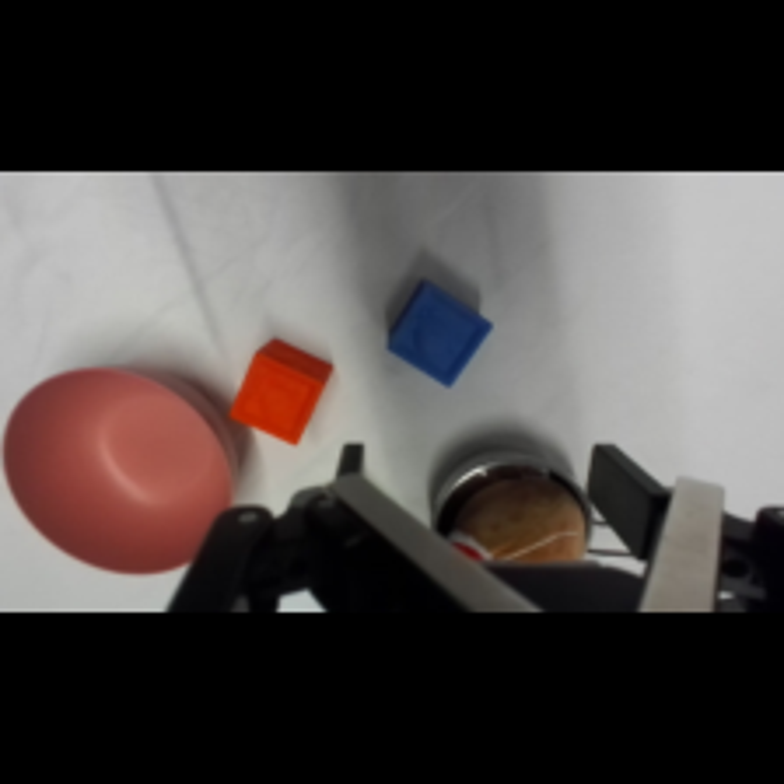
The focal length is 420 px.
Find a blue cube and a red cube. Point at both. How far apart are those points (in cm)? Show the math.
Blue cube: at (439, 330), depth ≈ 29.6 cm
Red cube: at (281, 386), depth ≈ 30.9 cm
Gap in the image plane ≈ 12.0 cm
Depth gap = 30.9 - 29.6 = 1.3 cm
Distance = √(gap in the image plane² + depth gap²) = √(12.0² + 1.3²) = 12.1 cm
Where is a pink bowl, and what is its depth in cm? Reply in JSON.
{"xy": [113, 470], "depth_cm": 37.5}
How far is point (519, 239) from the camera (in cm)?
32.7
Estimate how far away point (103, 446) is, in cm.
36.8
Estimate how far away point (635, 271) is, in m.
0.333
